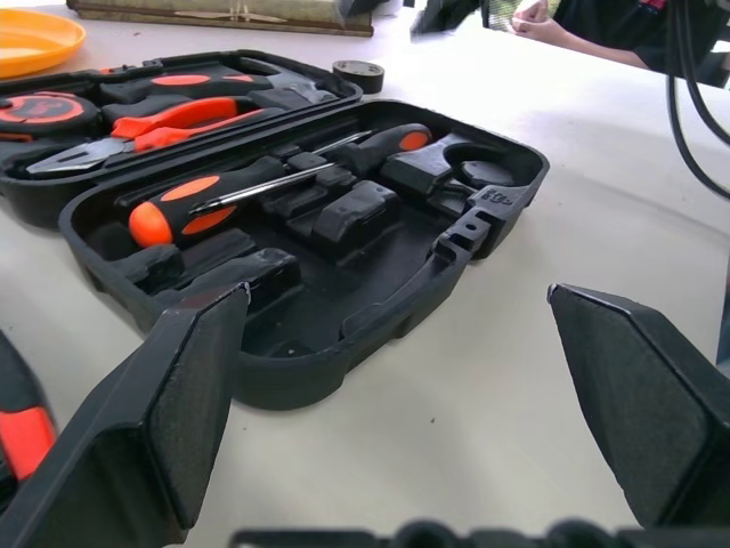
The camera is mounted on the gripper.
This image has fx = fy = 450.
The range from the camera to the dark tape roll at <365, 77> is 17 inches.
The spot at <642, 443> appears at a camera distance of 3 inches.
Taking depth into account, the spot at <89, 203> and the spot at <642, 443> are 8 inches apart.
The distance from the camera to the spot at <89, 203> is 7 inches.
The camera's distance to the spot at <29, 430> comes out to 5 inches.
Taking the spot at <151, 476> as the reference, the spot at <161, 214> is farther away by 5 inches.
